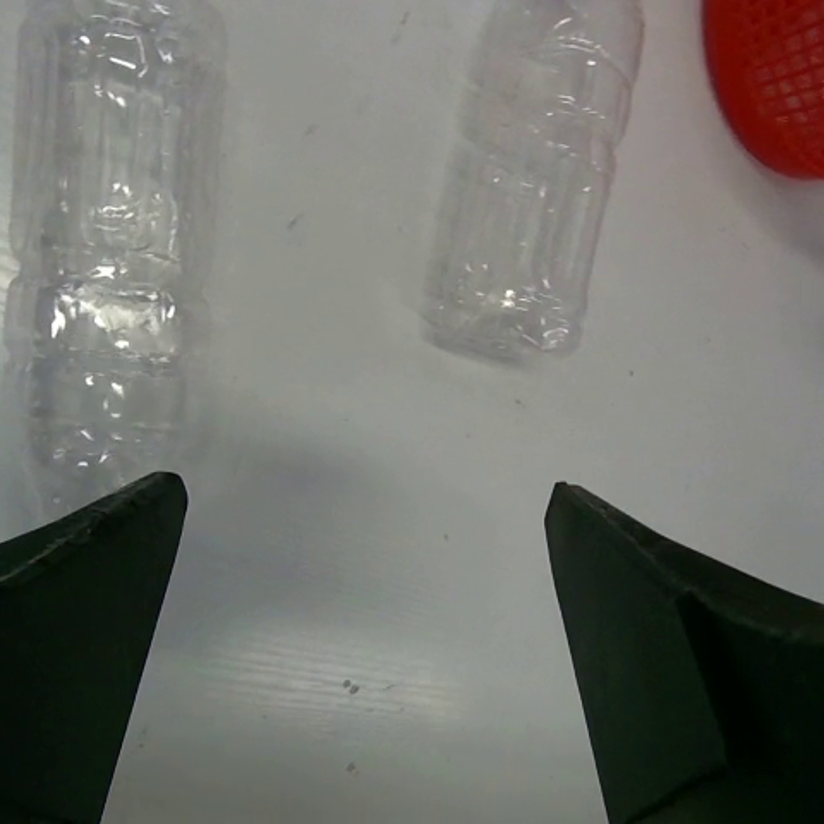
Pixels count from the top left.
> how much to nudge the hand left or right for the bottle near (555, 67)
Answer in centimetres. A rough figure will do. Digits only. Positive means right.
9
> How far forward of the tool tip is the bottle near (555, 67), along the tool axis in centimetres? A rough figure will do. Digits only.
26
